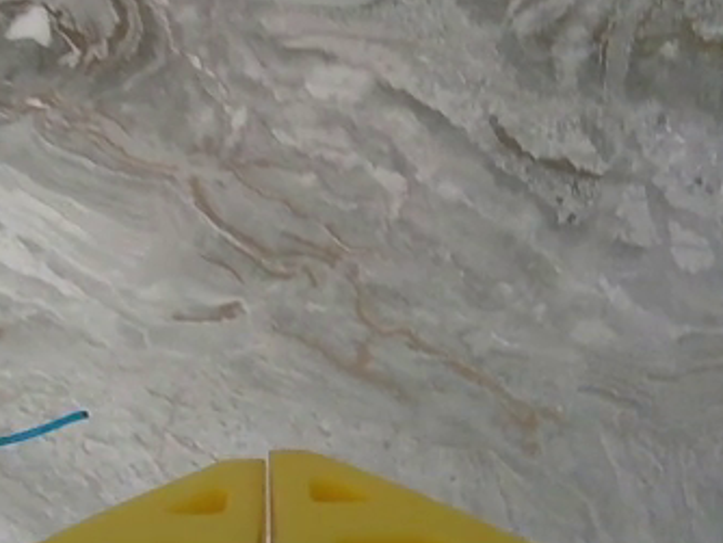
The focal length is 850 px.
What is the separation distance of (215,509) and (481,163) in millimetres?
213

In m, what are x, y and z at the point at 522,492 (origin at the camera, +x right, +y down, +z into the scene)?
(0.044, 0.061, 0.250)

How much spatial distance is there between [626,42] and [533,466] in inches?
5.51

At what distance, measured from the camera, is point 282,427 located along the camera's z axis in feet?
0.87

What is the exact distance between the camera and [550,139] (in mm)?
279

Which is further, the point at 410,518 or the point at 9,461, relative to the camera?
the point at 9,461

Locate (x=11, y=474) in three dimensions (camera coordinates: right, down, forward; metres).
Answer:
(-0.114, 0.067, 0.272)

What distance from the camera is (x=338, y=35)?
0.30m

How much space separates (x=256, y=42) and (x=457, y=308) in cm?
12.4

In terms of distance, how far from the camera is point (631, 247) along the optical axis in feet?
0.87

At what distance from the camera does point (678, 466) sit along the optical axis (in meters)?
0.25

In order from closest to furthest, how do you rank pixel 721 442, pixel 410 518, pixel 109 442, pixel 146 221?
pixel 410 518 < pixel 721 442 < pixel 109 442 < pixel 146 221

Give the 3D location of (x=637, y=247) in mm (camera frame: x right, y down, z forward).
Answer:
(82, -8, 265)

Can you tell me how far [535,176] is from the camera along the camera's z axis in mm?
276

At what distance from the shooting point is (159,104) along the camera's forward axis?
11.99 inches

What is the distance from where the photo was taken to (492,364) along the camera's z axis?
26.1 centimetres

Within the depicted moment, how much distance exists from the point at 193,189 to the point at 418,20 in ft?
0.33

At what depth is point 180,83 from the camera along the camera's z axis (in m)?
0.31

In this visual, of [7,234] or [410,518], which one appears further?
[7,234]

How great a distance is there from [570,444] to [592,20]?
0.14 meters

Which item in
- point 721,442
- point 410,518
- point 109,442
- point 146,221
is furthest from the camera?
point 146,221

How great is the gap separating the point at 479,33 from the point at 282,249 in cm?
10.2

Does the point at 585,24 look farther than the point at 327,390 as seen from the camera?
Yes
